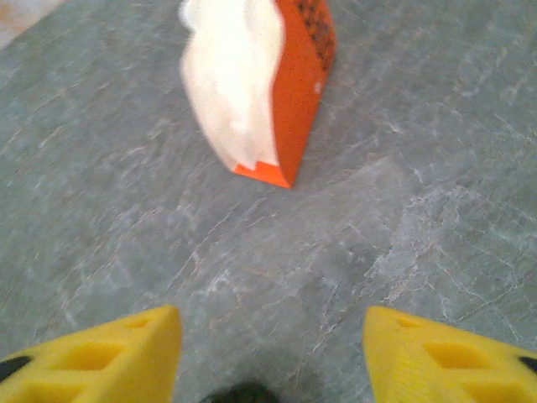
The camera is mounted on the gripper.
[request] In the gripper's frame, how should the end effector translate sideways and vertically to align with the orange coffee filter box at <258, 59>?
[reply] 0.9 centimeters left, 6.2 centimeters up
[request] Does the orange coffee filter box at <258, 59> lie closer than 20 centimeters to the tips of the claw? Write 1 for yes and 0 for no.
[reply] 1
